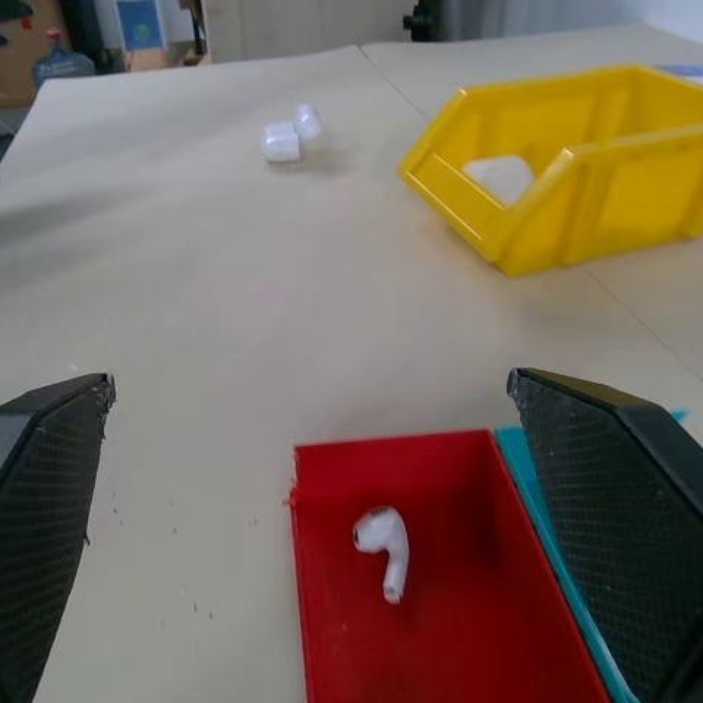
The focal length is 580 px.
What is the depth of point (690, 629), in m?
0.061
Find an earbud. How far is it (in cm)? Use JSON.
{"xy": [378, 530], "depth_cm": 19.3}
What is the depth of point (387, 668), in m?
0.177
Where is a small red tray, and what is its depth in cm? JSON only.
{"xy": [482, 629], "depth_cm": 18.4}
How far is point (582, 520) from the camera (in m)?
0.081
